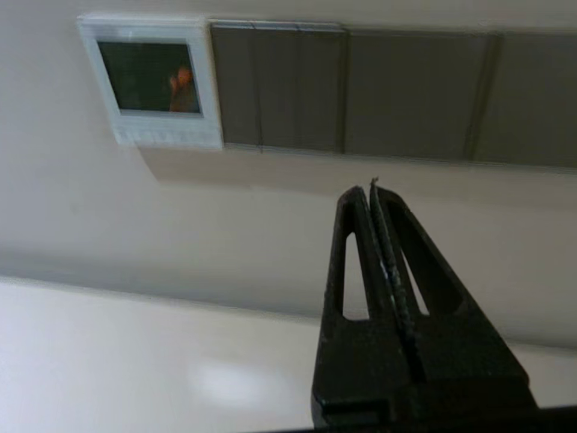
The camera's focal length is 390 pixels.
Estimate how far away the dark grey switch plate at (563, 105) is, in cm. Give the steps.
Actual size ≈ 7.9 cm
Edges: (560, 166), (568, 35)
Apparent size = √((568 - 560)² + (166 - 35)²) = 131 px
Distance from the camera = focal length × actual size / apparent size = 390 × 7.9 / 131 = 23.5 cm
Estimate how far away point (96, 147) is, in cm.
31.7
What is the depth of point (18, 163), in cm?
34.2
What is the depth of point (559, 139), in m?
0.235
